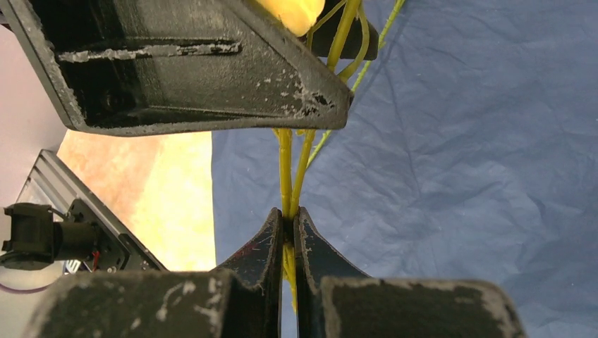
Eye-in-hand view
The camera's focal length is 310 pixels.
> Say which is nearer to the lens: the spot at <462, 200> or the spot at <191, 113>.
The spot at <191, 113>.
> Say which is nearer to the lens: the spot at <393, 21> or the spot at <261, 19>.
The spot at <261, 19>.
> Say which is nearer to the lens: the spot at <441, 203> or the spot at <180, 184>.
The spot at <441, 203>.
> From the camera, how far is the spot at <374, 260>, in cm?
31.5 cm.
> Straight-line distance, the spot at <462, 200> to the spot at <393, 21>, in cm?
21.9 cm.
